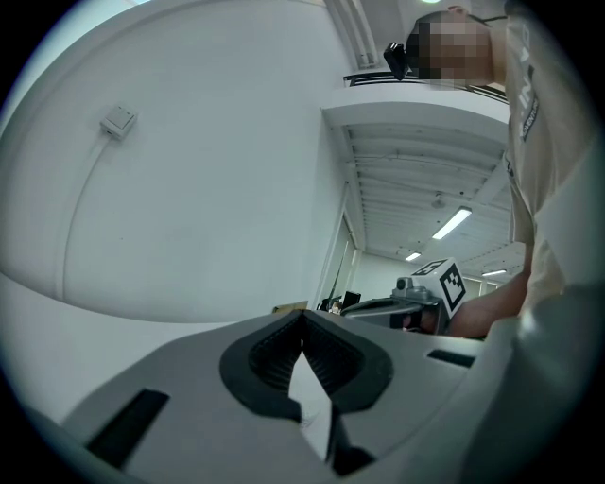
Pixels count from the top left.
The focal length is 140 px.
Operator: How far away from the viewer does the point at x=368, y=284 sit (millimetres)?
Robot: 4032 mm
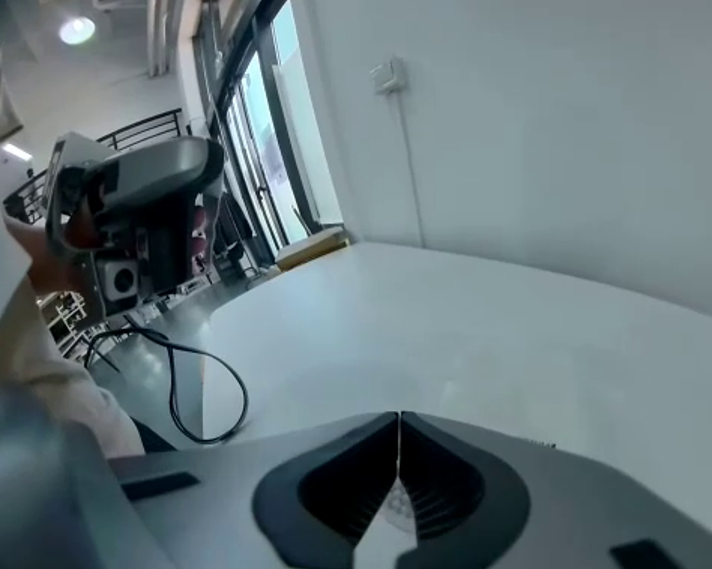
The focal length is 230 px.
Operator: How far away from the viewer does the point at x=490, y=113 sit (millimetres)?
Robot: 353 mm
